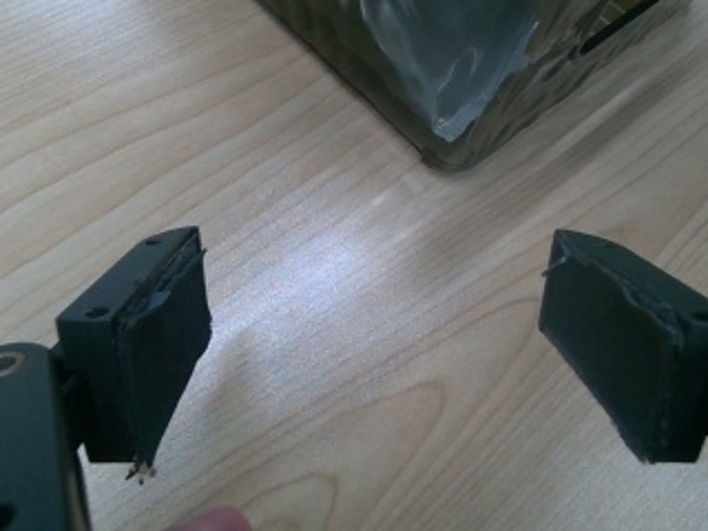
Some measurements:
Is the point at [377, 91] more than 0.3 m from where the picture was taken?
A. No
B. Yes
A. No
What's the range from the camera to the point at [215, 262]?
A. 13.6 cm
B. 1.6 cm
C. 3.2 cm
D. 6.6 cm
A. 13.6 cm
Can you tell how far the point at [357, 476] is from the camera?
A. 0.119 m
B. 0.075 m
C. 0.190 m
A. 0.119 m
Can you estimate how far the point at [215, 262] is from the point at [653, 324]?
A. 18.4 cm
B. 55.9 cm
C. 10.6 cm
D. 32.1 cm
C. 10.6 cm
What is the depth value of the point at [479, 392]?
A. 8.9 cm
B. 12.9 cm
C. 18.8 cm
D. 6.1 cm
B. 12.9 cm
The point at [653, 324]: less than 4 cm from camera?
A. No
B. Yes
A. No
